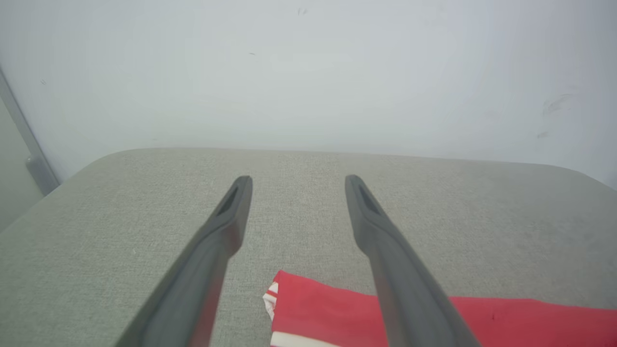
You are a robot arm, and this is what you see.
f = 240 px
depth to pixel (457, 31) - 0.527 meters
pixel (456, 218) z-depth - 0.332 meters
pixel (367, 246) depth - 0.079 meters
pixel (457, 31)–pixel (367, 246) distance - 0.645 meters
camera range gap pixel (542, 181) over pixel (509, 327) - 0.245 meters
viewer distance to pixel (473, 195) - 0.385 meters
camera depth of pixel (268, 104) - 0.595 meters
